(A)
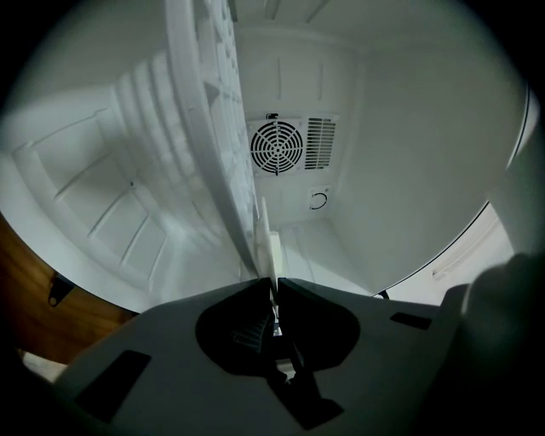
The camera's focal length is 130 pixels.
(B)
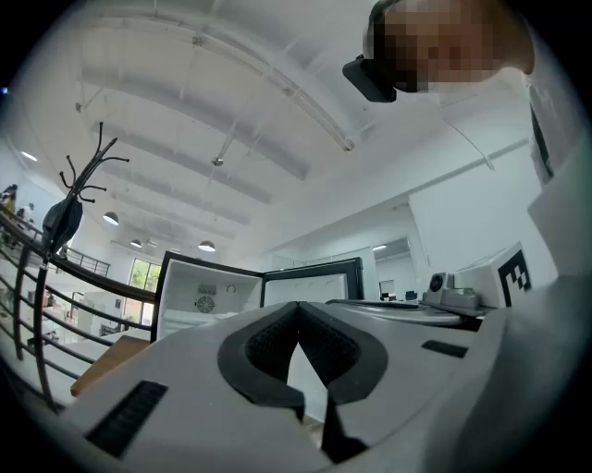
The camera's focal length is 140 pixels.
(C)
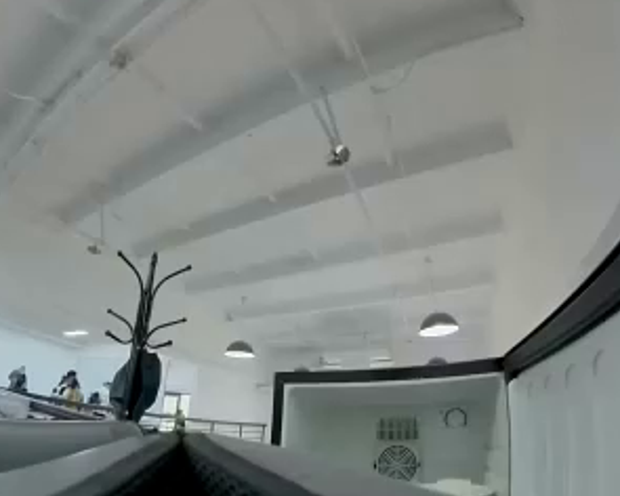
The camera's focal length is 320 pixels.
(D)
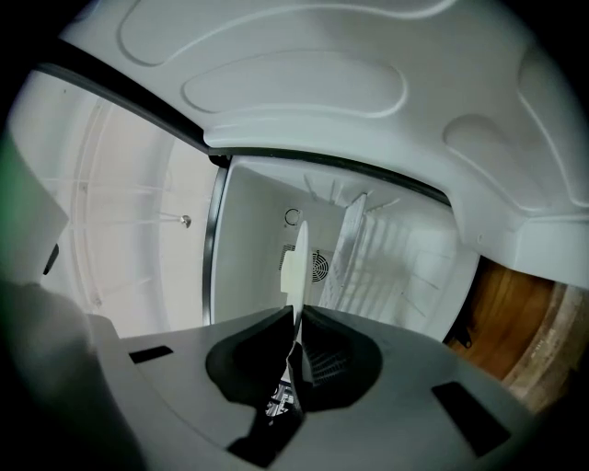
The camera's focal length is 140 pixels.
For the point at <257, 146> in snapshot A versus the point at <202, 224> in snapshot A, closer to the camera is the point at <257, 146> in snapshot A.
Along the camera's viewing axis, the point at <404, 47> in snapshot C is 291 cm out.
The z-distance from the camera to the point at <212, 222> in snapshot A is 27 cm.
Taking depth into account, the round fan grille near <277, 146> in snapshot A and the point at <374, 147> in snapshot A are 14 cm apart.
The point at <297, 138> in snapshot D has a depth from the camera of 10 cm.
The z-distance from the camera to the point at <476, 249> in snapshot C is 541 cm.
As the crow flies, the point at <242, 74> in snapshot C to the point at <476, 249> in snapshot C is 445 cm.
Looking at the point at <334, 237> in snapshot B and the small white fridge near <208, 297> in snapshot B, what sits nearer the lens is the small white fridge near <208, 297> in snapshot B.
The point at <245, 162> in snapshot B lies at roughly 314 cm from the camera.
